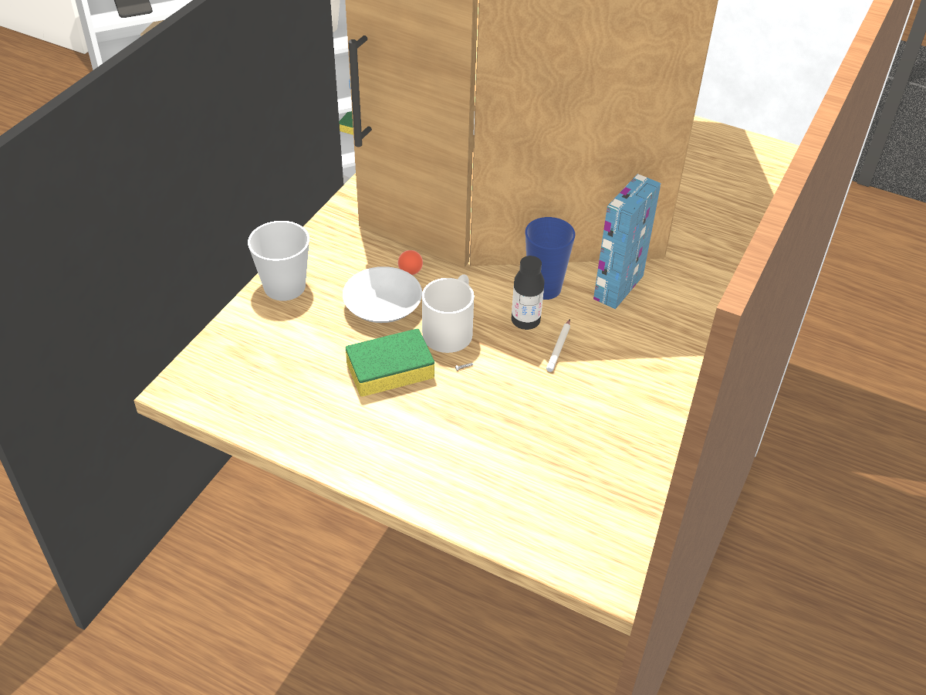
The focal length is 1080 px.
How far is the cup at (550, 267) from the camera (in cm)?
158.7
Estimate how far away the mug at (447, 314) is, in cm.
153.2
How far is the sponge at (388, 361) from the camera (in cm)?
146.2
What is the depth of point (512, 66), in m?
1.416
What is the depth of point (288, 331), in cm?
155.6
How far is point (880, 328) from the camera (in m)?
2.838
